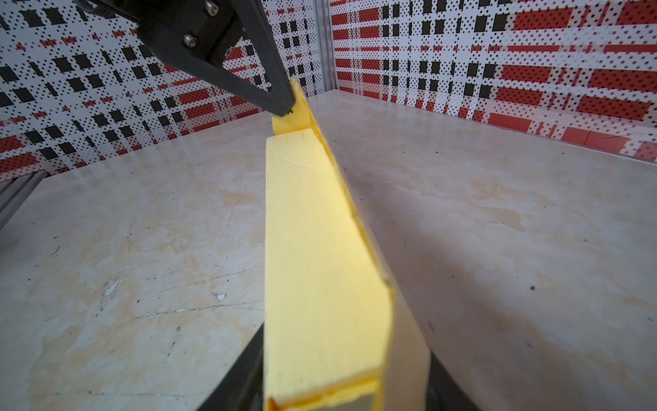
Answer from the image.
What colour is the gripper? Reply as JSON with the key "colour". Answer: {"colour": "black"}
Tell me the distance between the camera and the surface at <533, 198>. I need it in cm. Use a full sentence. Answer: The distance from the camera to the surface at <533, 198> is 25 centimetres.
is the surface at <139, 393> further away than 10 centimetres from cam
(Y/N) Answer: Y.
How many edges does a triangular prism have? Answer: Nine edges
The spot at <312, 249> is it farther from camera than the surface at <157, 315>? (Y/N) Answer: N.
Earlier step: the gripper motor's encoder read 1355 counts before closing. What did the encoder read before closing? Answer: 1355 counts
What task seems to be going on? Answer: Gripping or moving a yellow object
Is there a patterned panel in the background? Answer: Yes, there are patterned panels in the background.
